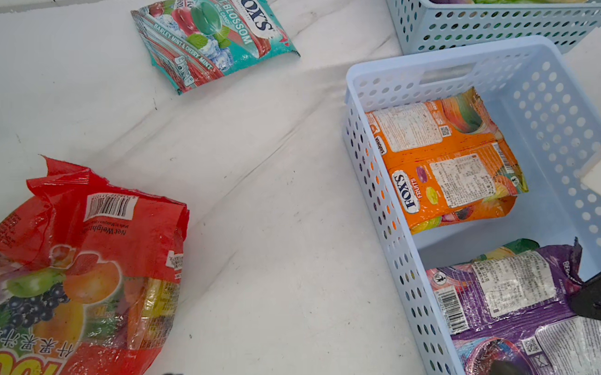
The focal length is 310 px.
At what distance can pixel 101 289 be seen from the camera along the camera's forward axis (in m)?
0.231

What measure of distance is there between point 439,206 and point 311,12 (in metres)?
0.307

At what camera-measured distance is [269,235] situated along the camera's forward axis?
1.031ft

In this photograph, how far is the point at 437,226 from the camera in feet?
1.025

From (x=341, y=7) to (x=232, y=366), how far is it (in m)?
0.440

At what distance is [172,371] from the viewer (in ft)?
0.862

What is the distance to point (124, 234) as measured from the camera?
25.7 centimetres

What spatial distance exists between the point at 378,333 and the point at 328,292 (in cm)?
5.9

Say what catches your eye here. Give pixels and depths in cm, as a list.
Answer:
- teal bag (211,27): 37.8 cm
- red candy bag (53,294): 22.1 cm

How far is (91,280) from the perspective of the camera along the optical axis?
0.231 m

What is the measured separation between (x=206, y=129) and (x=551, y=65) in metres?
0.386

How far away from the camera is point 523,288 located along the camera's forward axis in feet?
0.837

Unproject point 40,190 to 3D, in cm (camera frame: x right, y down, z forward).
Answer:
(-20.4, 0.3, 25.8)

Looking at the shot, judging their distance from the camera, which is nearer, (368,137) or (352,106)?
(368,137)

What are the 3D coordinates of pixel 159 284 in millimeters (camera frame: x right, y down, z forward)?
(-109, 72, 244)

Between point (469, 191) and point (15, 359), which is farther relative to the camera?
point (469, 191)

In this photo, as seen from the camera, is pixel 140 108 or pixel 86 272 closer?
pixel 86 272

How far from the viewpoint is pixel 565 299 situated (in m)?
0.245
